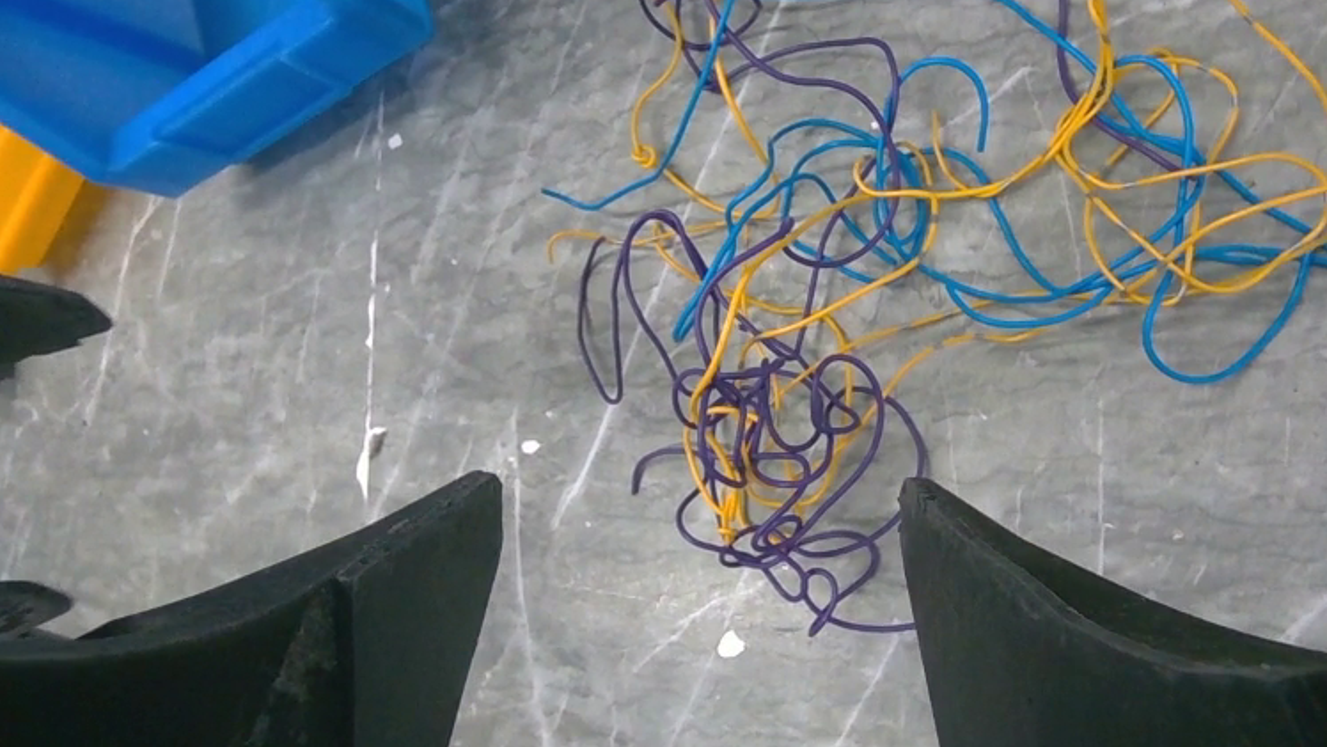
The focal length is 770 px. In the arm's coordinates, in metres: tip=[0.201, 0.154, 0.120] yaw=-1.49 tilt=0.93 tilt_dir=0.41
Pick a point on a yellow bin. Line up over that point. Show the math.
Yellow bin: pixel (20, 190)
Spot straight below the gripper: (847, 448)
Gap right in the image ≈ -0.387 m
Gap up in the image ≈ 0.114 m
Image right, in the arm's axes = (cos(yaw), sin(yaw)) = (cos(-1.49), sin(-1.49)) = (0.081, -0.997)
Image up, in the arm's axes = (-sin(yaw), cos(yaw)) = (0.997, 0.081)
Move = gap right × image right + gap up × image up = -0.387 × (0.081, -0.997) + 0.114 × (0.997, 0.081) = (0.082, 0.395) m
Target = tip + move = (0.201, 0.154) + (0.082, 0.395) = (0.283, 0.549) m
Distance to move = √(0.082² + 0.395²) = 0.403 m
Lined up before the move (within 0.02 m)? 0.403 ≥ 0.02, so no
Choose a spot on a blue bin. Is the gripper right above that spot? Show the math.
Blue bin: pixel (151, 68)
Spot straight below the gripper: (847, 448)
Gap right in the image ≈ -0.297 m
Gap up in the image ≈ 0.159 m
Image right, in the arm's axes = (cos(yaw), sin(yaw)) = (cos(-1.49), sin(-1.49)) = (0.081, -0.997)
Image up, in the arm's axes = (-sin(yaw), cos(yaw)) = (0.997, 0.081)
Move = gap right × image right + gap up × image up = -0.297 × (0.081, -0.997) + 0.159 × (0.997, 0.081) = (0.134, 0.309) m
Target = tip + move = (0.201, 0.154) + (0.134, 0.309) = (0.335, 0.463) m
Distance to move = √(0.134² + 0.309²) = 0.337 m
Lined up (within 0.02 m)? 0.337 ≥ 0.02, so no
